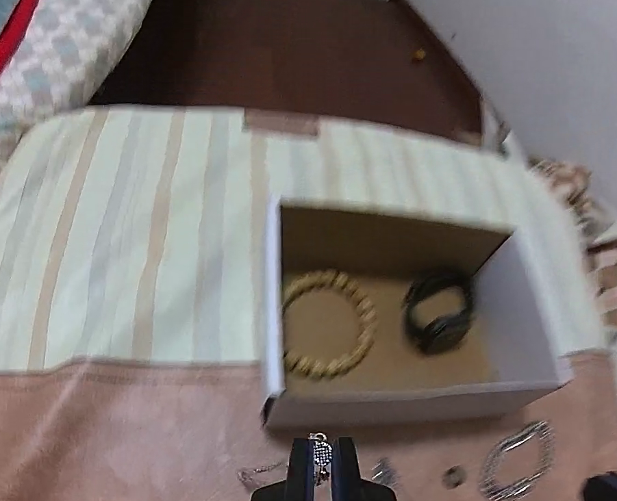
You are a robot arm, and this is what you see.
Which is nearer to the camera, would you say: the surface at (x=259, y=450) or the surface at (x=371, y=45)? Should be the surface at (x=259, y=450).
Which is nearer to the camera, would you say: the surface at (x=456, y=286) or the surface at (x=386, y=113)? Should be the surface at (x=456, y=286).
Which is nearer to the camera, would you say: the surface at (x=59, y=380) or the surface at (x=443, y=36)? Should be the surface at (x=59, y=380).
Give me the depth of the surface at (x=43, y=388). I'd estimate 8.6in.
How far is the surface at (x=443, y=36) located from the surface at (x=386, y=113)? ~28.0in
